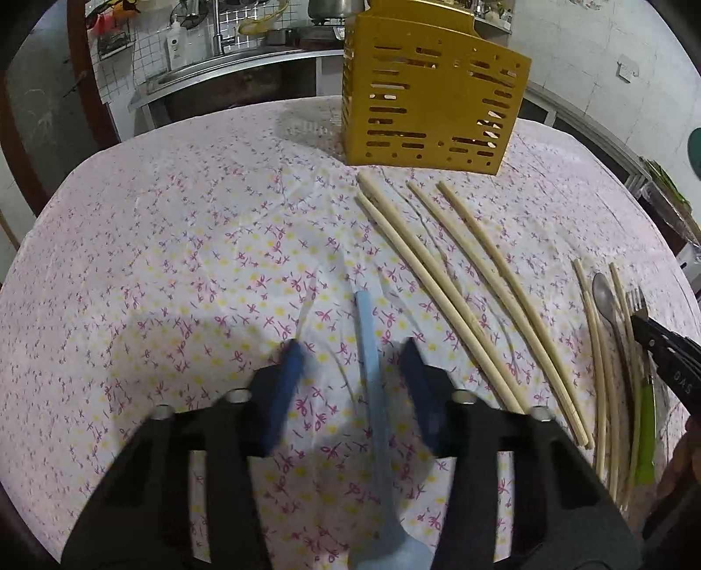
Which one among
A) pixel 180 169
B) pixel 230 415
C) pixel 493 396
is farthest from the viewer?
pixel 180 169

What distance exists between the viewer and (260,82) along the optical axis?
27.18 inches

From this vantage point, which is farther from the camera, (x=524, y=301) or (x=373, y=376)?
(x=524, y=301)

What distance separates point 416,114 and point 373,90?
0.134ft

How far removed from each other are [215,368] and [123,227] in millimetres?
159

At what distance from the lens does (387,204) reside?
0.180 metres

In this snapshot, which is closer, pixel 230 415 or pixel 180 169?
pixel 230 415

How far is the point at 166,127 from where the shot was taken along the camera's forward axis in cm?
29.1

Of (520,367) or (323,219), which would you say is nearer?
(520,367)

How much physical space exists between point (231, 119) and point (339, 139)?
0.157 metres

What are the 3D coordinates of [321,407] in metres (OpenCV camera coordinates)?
(-0.012, 0.056, 0.109)

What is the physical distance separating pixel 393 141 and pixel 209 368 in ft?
0.674

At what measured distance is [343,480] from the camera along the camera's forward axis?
0.296 feet

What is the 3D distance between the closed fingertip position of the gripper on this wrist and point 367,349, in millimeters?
10

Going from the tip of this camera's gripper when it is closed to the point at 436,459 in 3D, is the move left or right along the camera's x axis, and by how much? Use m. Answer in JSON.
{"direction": "right", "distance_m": 0.038}

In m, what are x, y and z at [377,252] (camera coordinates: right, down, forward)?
(0.016, -0.016, 0.160)

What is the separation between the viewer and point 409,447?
0.099m

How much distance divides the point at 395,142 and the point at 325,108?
0.496 ft

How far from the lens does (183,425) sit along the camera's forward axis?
63 millimetres

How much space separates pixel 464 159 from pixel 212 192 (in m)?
0.219

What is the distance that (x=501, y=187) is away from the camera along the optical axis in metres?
0.215

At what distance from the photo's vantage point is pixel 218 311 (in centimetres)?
13.2

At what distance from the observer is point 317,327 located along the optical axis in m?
0.131

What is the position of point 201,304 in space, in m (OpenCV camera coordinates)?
(-0.082, 0.014, 0.133)

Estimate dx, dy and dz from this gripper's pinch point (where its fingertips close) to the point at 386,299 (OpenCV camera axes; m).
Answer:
(0.019, -0.024, 0.011)

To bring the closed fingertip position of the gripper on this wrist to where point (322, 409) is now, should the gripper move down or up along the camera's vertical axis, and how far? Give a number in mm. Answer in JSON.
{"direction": "down", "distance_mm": 22}

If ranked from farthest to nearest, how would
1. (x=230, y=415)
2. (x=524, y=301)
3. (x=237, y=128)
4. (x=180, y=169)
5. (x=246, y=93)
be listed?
1. (x=246, y=93)
2. (x=237, y=128)
3. (x=180, y=169)
4. (x=524, y=301)
5. (x=230, y=415)
